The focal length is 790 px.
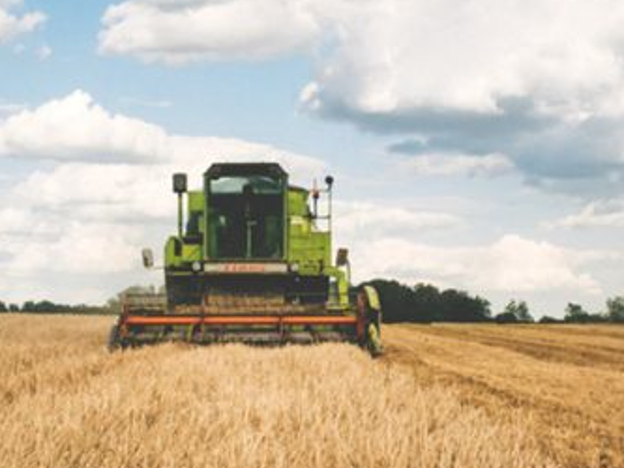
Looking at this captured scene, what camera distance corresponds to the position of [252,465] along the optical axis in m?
3.39

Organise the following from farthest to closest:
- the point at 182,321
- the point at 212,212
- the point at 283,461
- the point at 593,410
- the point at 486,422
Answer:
the point at 212,212
the point at 182,321
the point at 593,410
the point at 486,422
the point at 283,461

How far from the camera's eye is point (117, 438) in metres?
4.05

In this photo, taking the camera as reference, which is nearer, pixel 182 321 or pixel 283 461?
pixel 283 461

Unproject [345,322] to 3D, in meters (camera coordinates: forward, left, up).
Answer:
(14.56, -0.62, -1.66)

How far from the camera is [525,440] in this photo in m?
5.50

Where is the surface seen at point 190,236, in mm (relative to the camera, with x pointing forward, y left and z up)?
(16706, 2616, -70)

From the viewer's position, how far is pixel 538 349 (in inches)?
820

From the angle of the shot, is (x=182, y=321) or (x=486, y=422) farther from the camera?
(x=182, y=321)

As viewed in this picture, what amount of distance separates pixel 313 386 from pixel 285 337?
6923mm

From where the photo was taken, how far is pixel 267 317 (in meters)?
14.2

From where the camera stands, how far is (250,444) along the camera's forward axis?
380 cm

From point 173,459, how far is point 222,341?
10.8 metres

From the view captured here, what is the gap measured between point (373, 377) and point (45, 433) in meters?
5.03

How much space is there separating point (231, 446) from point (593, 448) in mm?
3192

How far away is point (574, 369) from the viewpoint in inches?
515

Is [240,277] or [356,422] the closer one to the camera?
[356,422]

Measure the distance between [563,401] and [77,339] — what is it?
13845 millimetres

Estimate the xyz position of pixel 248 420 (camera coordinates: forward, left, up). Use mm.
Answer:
(4871, 402, -1176)

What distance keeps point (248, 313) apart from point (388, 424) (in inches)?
372

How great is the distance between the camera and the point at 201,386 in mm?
6936

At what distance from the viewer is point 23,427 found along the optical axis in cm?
426

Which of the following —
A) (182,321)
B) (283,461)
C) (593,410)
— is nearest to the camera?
(283,461)
